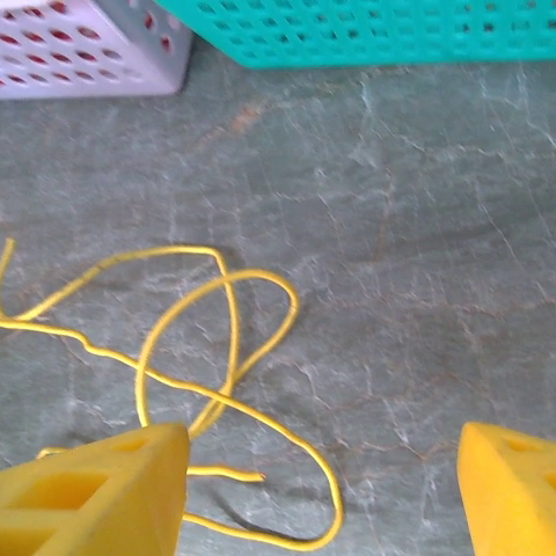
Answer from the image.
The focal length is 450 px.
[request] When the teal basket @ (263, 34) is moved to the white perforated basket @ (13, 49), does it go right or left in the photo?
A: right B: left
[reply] B
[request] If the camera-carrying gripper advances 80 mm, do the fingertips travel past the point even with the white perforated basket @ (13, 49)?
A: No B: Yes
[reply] A
